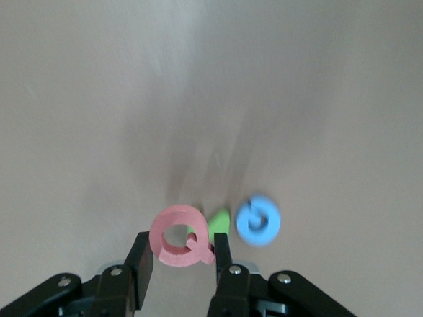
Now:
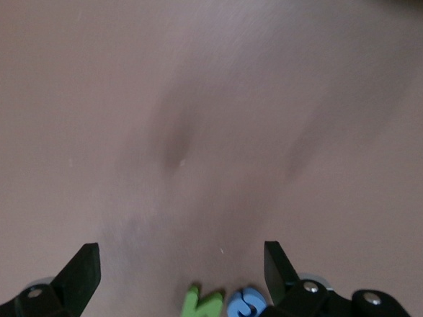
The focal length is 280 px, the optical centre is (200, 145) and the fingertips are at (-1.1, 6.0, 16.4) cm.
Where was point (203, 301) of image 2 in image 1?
[209, 222]
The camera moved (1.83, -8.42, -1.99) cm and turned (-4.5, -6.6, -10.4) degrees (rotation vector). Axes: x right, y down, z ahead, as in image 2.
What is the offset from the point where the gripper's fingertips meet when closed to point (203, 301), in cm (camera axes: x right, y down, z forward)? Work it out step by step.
Same point in image 1: (209, 222)
Lens distortion: small
With the camera's turn undone = (209, 222) rotated by (4.5, 6.6, 10.4) degrees = (229, 203)
Parallax in y = 203 - 301 = -98 px
Pixels from centre = 203 - 145 = 58 px
Depth = (focal length * move down - pixels from centre * move ahead) / parallax = (280 * (-8.42) - 58 * (-1.99)) / (-98) = (-2357.6 - (-115.42)) / (-98) = -2242.18 / (-98) = 22.9 cm
Right of the camera ≈ 0.3 cm
Down from the camera ≈ 12.9 cm
From the fingertips = (right, down, depth) - fingertips = (0.3, 12.9, 22.9) - (-1.1, 6.0, 16.4) = (1.4, 6.9, 6.5) cm
If I closed now, would that point be between the fingertips? no
